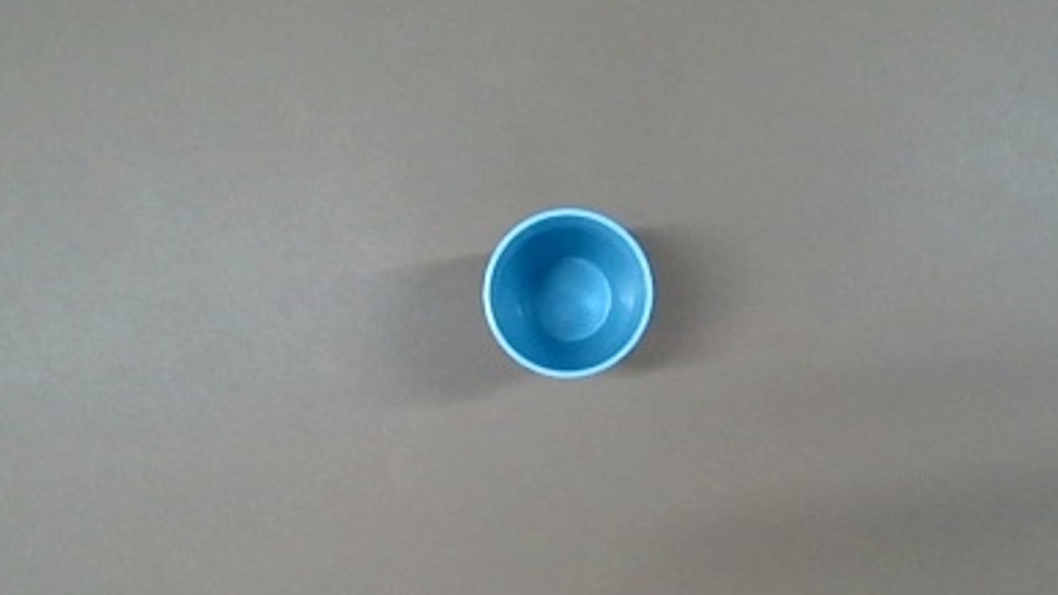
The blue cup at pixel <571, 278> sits 59 centimetres from the camera.
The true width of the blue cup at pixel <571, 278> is 9 centimetres.
